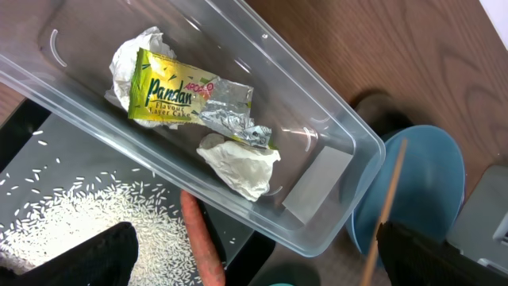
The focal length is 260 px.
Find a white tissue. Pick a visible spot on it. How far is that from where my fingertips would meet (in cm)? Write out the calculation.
Where the fingertips would meet: at (253, 234), depth ≈ 9.5 cm
White tissue: at (240, 162), depth ≈ 26.2 cm
Forward = object depth − fingertip depth = 26.2 − 9.5 = 16.7 cm
Right of the fingertips ≈ -1.4 cm
Down from the fingertips ≈ -1.5 cm
Total distance = √(forward² + right² + down²) = √(16.7² + (-1.4)² + (-1.5)²) = 16.8 cm
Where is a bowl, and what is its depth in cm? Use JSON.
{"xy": [429, 195], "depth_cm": 40.0}
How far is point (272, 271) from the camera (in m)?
0.345
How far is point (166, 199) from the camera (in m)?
0.278
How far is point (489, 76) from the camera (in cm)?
43.3
